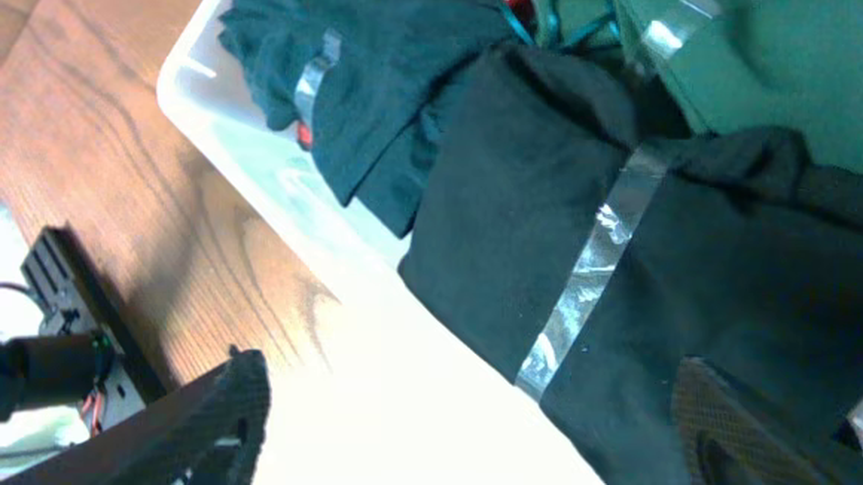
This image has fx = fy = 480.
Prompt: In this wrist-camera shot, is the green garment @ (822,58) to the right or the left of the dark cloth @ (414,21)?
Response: right

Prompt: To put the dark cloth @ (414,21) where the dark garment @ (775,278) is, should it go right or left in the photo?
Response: right

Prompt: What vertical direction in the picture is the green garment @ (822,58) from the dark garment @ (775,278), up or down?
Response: up

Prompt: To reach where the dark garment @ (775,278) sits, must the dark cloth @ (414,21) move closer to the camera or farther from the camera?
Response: closer

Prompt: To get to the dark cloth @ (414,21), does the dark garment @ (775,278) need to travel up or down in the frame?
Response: up

